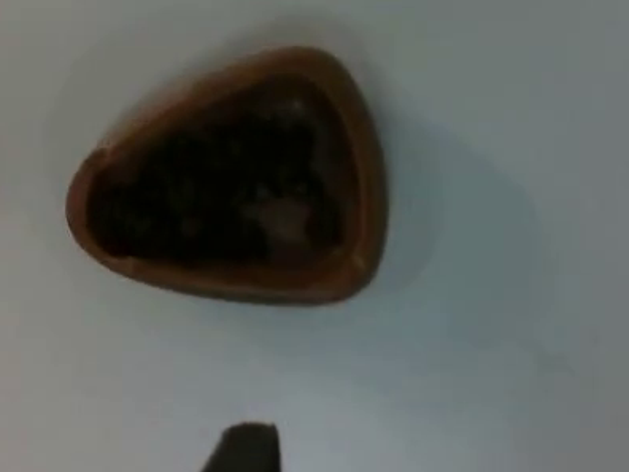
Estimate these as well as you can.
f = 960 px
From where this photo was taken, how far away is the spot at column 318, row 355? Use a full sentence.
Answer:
The camera sees the spot at column 318, row 355 at a depth of 30.4 cm.
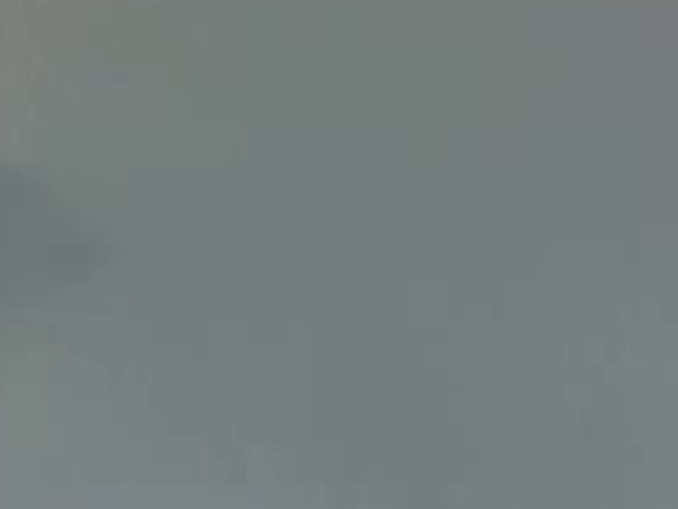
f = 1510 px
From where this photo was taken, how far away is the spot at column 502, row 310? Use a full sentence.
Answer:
The camera sees the spot at column 502, row 310 at a depth of 53.0 cm.
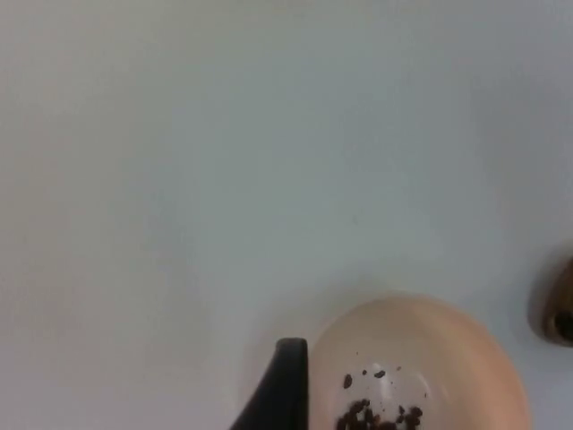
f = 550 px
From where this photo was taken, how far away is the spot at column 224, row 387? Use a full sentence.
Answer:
The camera sees the spot at column 224, row 387 at a depth of 37.3 cm.
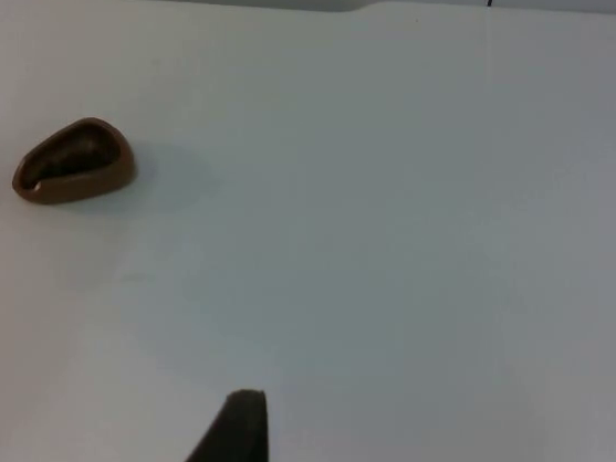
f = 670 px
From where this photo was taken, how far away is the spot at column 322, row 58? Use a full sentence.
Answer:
The camera sees the spot at column 322, row 58 at a depth of 66.8 cm.
